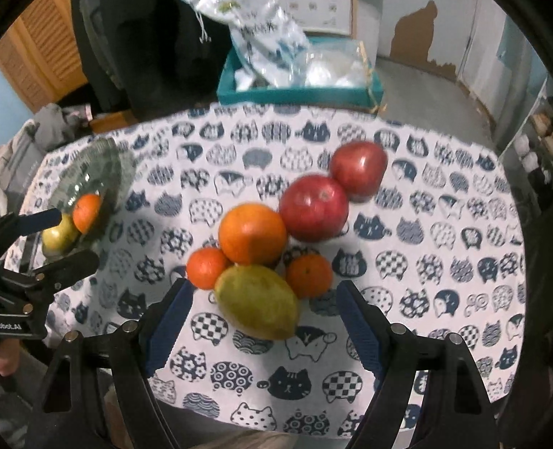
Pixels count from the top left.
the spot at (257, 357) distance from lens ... 18.6 cm
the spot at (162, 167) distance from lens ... 27.7 cm
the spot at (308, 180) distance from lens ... 20.8 cm
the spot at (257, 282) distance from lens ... 16.9 cm
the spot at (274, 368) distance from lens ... 17.8 cm
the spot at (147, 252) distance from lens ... 23.1 cm
